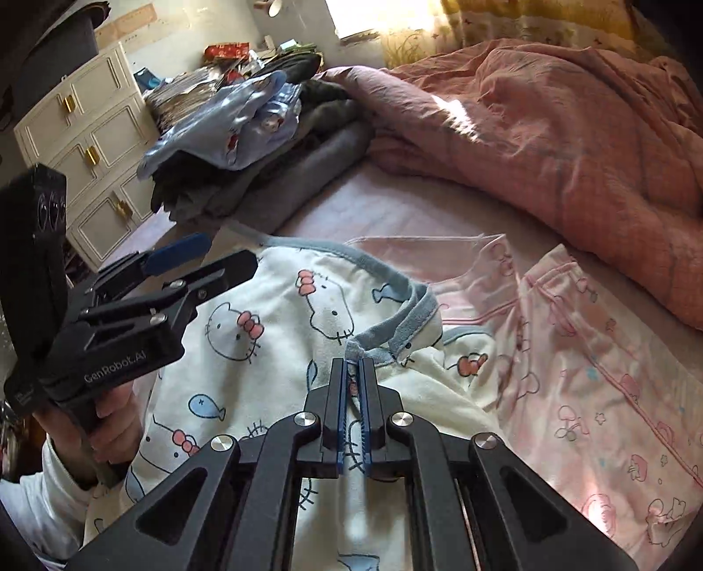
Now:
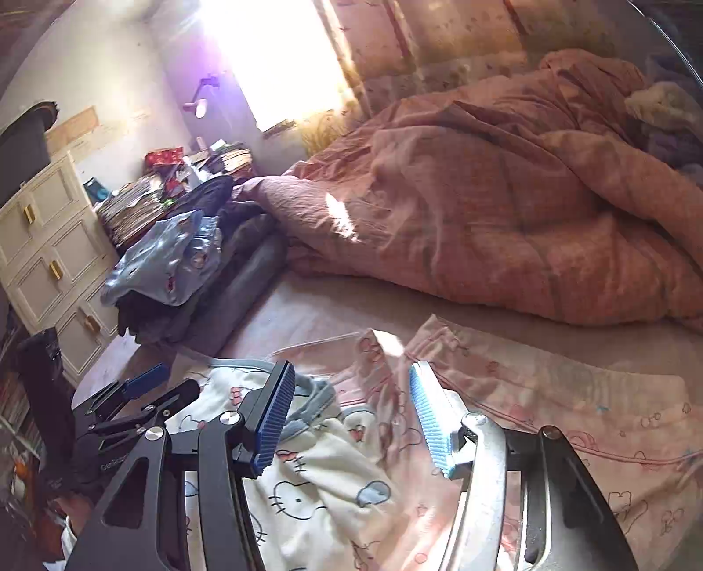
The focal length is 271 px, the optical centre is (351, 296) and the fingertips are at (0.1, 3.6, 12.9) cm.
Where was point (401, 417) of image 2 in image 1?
[525, 354]
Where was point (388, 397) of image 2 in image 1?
[513, 325]
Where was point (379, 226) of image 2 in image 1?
[503, 135]
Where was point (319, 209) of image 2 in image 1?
[426, 101]
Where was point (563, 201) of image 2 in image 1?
[681, 191]
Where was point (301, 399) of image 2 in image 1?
[391, 304]
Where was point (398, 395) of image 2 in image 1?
[522, 325]
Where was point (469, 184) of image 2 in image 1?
[604, 130]
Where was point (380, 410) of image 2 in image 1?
[502, 338]
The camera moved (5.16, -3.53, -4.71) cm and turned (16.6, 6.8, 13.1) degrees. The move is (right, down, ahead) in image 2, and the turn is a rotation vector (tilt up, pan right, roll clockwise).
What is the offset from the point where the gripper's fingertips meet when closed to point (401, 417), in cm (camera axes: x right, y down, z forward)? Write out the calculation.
In image 1: (525, 354)
Lens distortion: too large to triangulate
Depth ≈ 15.7 cm
Right of the camera ≈ 3.2 cm
Down from the camera ≈ 7.7 cm
Offset = (right, down, depth) - fingertips = (3.2, 7.7, 15.7) - (0.1, 3.6, 12.9) = (3.1, 4.1, 2.8) cm
Is that point where the fingertips would close? no
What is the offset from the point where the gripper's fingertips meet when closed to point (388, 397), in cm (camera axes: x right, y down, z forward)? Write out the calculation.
In image 1: (513, 325)
Lens distortion: too large to triangulate
Depth ≈ 16.9 cm
Right of the camera ≈ 2.5 cm
Down from the camera ≈ 6.7 cm
Offset = (right, down, depth) - fingertips = (2.5, 6.7, 16.9) - (0.1, 3.6, 12.9) = (2.4, 3.1, 4.0) cm
Is that point where the fingertips would close? no
